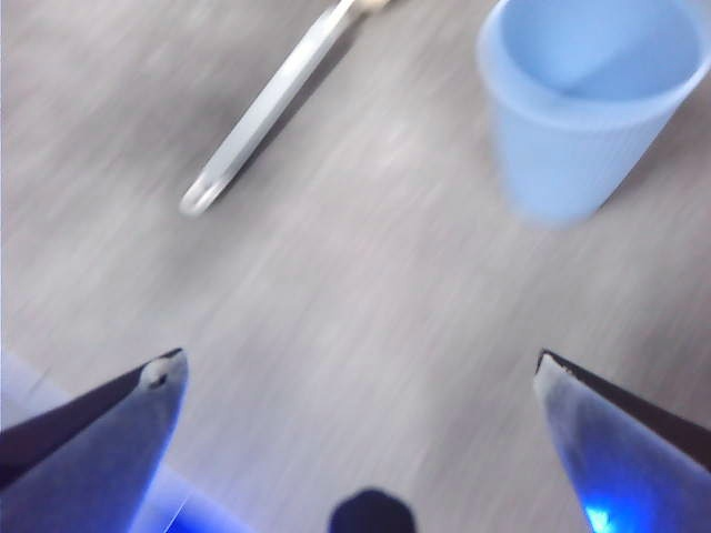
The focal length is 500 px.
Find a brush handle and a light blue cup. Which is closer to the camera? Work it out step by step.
Brush handle: pixel (314, 44), depth ~ 34.5 cm
Light blue cup: pixel (589, 77), depth ~ 24.1 cm
Compare the depths: 24.1 < 34.5
Closer to the camera: light blue cup
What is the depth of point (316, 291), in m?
0.286
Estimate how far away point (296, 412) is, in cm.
26.1
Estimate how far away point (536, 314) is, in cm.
25.7
